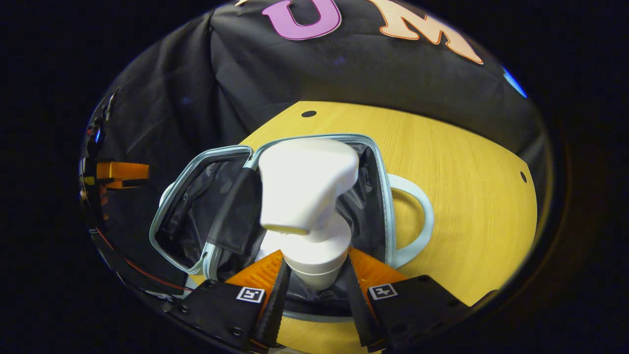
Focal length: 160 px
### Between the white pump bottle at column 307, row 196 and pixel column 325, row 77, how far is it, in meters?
About 0.63 m.

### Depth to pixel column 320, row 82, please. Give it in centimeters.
About 51 cm.

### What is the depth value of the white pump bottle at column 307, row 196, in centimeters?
About 6 cm.

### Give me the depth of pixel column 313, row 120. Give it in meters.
About 0.53 m.

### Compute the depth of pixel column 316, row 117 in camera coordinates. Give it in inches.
About 21 in.

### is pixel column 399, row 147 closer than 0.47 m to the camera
Yes.

